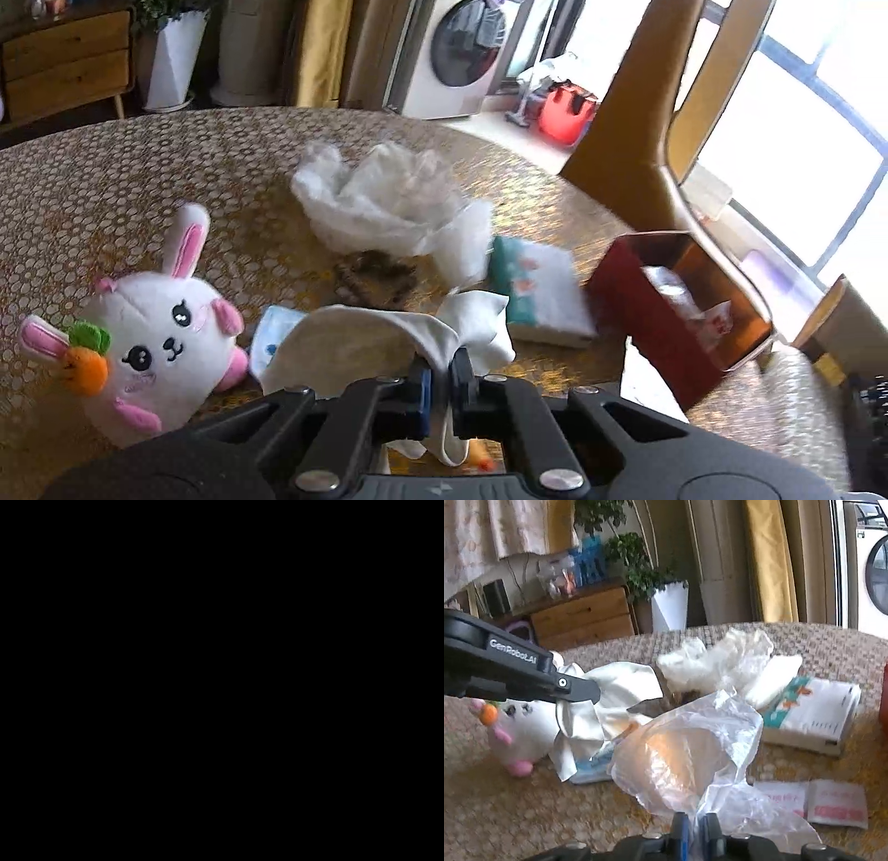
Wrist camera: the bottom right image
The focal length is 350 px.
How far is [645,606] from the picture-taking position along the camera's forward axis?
1.788 m

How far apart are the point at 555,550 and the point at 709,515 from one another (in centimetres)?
84.0

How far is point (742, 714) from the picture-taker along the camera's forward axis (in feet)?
0.568

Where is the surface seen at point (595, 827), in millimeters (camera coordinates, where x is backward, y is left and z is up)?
(-277, 63, -124)

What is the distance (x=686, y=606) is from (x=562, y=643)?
2.263 ft

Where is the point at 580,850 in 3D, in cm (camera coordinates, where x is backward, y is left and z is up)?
(-8.0, 2.3, -4.3)

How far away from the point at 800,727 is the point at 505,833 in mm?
303

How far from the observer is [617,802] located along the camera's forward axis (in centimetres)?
30.0

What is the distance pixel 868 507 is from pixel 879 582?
417 millimetres

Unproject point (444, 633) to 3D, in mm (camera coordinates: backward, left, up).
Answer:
(-148, 111, 28)

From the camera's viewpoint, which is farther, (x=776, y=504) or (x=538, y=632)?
(x=538, y=632)

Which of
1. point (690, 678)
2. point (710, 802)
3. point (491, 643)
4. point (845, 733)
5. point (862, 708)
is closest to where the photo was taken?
point (710, 802)

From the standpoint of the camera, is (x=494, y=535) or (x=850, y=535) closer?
(x=850, y=535)

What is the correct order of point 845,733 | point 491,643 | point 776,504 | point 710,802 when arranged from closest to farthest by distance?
point 710,802, point 491,643, point 845,733, point 776,504

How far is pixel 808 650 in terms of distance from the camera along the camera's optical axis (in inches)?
20.70

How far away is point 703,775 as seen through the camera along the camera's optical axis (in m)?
0.145

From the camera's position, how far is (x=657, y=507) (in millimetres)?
1715

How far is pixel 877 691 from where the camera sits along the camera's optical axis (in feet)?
1.261

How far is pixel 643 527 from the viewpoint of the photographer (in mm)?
1749

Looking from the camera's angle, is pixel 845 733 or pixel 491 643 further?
pixel 845 733

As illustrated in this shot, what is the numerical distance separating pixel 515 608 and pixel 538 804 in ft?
6.073

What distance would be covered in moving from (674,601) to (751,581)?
410 millimetres

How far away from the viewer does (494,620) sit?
5.940 feet
